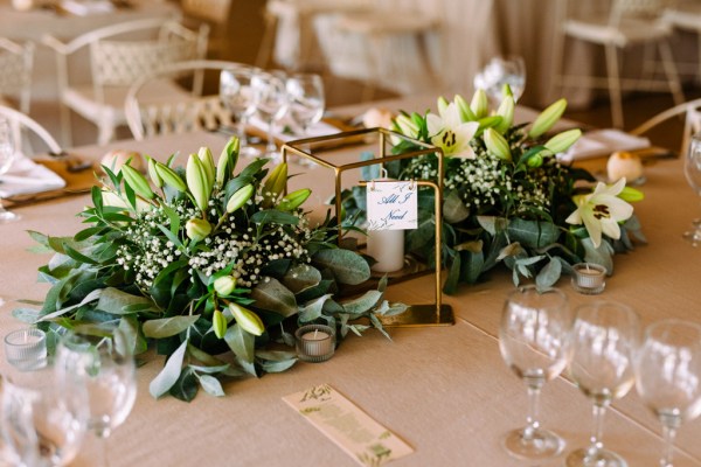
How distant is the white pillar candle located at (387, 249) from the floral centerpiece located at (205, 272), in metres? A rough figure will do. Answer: About 0.4 metres
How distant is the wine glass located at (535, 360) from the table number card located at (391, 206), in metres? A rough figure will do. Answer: About 0.4 metres
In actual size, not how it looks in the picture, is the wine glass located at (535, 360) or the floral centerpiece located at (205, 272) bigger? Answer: The floral centerpiece
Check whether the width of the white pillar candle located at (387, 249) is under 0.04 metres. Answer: No
